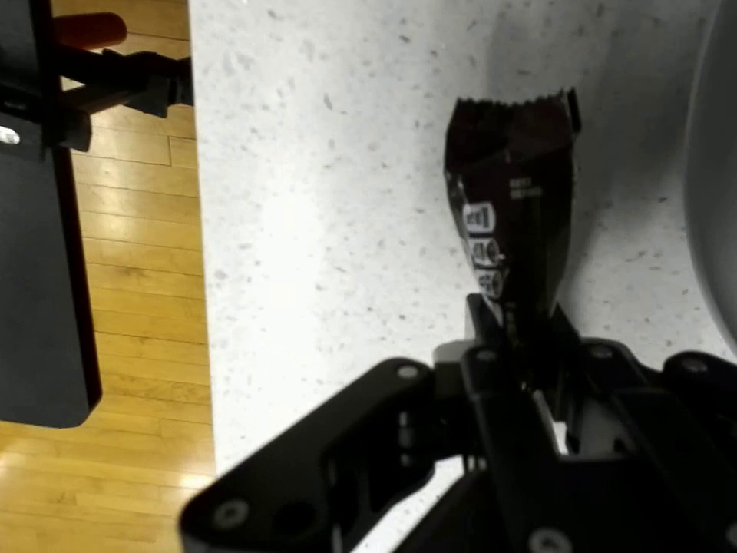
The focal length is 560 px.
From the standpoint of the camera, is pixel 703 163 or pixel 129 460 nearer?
pixel 703 163

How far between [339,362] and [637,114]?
0.432 feet

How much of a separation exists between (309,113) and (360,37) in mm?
27

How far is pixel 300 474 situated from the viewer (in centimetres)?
9.3

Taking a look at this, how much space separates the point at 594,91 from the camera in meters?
0.158

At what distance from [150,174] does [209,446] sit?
0.704 meters

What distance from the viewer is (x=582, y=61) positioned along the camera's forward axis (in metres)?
0.155

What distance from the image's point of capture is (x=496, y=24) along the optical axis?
0.153 meters

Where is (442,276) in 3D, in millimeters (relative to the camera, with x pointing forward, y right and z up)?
(191, 26, 0)

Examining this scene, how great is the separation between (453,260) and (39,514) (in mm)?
1833

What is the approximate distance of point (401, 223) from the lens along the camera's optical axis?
184mm

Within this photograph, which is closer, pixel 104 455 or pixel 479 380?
pixel 479 380

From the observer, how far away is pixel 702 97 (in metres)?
0.142

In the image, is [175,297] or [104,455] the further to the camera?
[104,455]

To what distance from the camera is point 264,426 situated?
0.759 ft

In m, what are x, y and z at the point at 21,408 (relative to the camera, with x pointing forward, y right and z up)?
(0.350, -0.205, -0.078)

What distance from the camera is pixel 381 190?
0.179 m

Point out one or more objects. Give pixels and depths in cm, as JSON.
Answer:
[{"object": "brown bar", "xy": [516, 180], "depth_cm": 13.0}, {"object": "counter", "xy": [313, 361], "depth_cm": 21.4}]
